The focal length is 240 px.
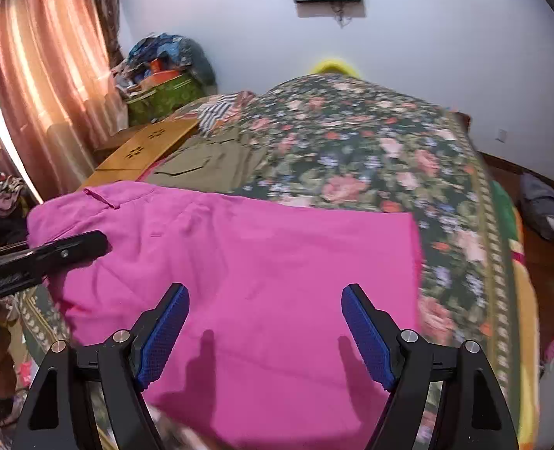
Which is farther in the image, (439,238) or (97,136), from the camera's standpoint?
(97,136)

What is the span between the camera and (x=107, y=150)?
1.061 metres

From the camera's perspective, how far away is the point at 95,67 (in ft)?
3.630

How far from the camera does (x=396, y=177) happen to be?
1.087 ft

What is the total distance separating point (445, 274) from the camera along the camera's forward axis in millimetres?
224

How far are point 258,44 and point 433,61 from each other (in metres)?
1.125

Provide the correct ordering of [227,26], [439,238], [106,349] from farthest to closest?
[227,26] → [439,238] → [106,349]

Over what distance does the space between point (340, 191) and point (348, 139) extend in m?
0.106

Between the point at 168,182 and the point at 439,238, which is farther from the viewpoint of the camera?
the point at 168,182

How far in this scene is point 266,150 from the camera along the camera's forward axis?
1.491 feet

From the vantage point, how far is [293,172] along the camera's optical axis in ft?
1.269

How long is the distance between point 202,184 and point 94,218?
0.754 ft

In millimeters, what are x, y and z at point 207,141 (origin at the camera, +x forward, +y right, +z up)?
(494, -153, 186)

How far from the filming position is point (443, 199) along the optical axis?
30.5cm

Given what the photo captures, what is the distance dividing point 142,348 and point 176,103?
5.669 ft

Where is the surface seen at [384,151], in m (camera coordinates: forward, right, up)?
(0.352, 0.176, 0.120)

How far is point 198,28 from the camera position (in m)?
1.234

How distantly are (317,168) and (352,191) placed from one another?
7.4cm

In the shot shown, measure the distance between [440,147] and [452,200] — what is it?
11.7 centimetres

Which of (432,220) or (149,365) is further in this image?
(432,220)

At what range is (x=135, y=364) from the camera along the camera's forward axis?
0.190ft

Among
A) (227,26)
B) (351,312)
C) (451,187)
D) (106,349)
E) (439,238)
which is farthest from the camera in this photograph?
(227,26)

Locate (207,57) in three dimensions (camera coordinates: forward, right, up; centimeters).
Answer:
(140.6, -49.4, 124.9)
